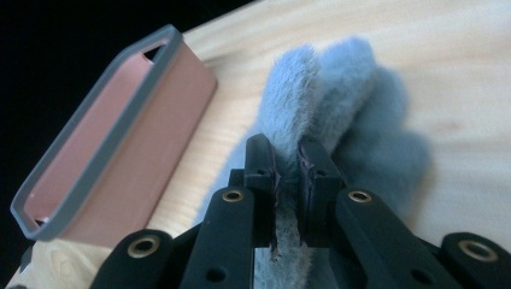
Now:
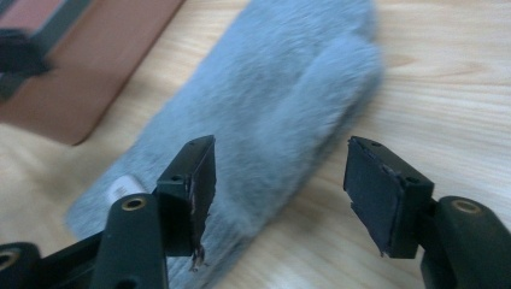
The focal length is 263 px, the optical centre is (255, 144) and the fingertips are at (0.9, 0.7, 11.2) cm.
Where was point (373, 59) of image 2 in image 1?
[422, 139]
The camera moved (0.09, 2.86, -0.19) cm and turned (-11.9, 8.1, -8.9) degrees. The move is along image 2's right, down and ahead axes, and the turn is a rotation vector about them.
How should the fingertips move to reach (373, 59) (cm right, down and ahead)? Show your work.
Same point in image 1: (422, 139)
Lens distortion: small
Corrected for the turn = (422, 139) rotated by (11.9, -8.1, 8.9) degrees = (379, 108)
Shift in y = 108 - 59 = 49 px
Pixels from centre = 108 - 144 = -36 px
Depth = (focal length * move down - pixels from centre * move ahead) / shift = (263 * 2.86 - (-36) * (-0.19)) / 49 = (752.18 - 6.84) / 49 = 745.34 / 49 = 15.2 cm
Right of the camera = (x - centre x) * depth / focal length = (373 - 255) * 15.2 / 263 = 6.8 cm
Down from the camera = (y - centre y) * depth / focal length = (59 - 144) * 15.2 / 263 = -4.9 cm
From the fingertips = (right, down, depth) - fingertips = (6.8, -4.9, 15.2) - (0.9, 0.7, 11.2) = (5.9, -5.6, 4.0) cm
If I closed now, would that point be between the fingertips? no
